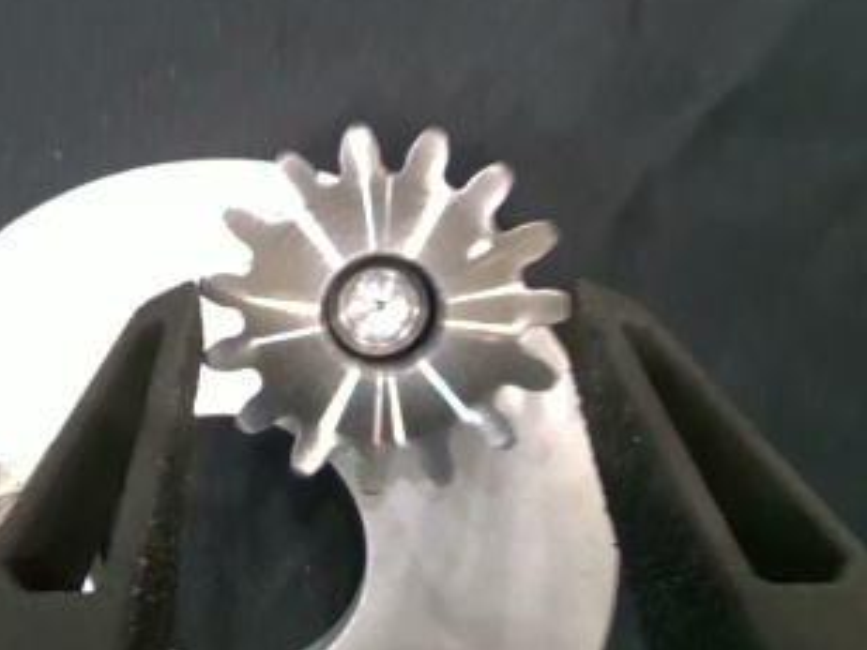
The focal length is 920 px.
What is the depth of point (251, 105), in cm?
15.8
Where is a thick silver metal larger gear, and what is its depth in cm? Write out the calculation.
Location: (384, 299)
Endpoints: (373, 135), (398, 446)
Span in pixels = √((398 − 373)² + (446 − 135)²) = 312 px
True span ≈ 4.0 cm
Distance from the camera = focal length × true span ÷ span in pixels = 920 × 4.0 ÷ 312 = 11.8 cm
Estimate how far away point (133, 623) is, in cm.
7.5
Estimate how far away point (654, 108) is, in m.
0.153
